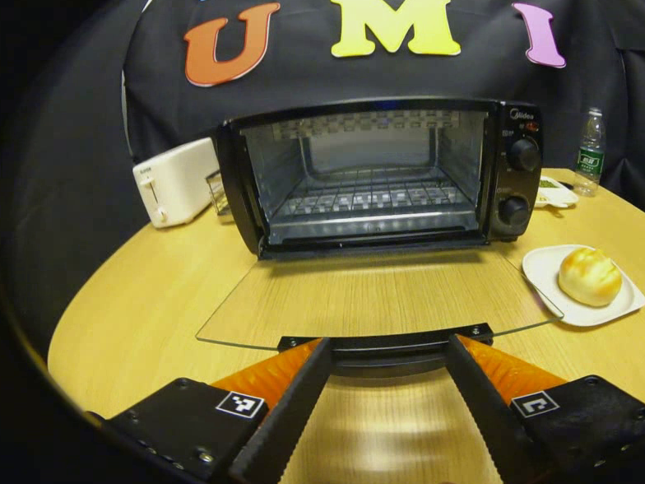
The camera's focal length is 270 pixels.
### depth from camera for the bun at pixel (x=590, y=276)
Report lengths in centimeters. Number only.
13.6

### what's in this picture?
A gripper faces an open black Midea toaster oven on a wooden table, with a bun on a white plate to the right, a white toaster to the left and a bottle in the back.

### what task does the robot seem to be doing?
It looks like it's opening the toaster oven door, probably to put the bun in.

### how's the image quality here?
Slightly soft, wide-angle distortion, dark corners

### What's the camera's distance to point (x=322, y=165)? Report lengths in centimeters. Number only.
41.9

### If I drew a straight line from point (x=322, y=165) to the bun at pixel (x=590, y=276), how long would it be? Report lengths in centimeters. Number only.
40.8

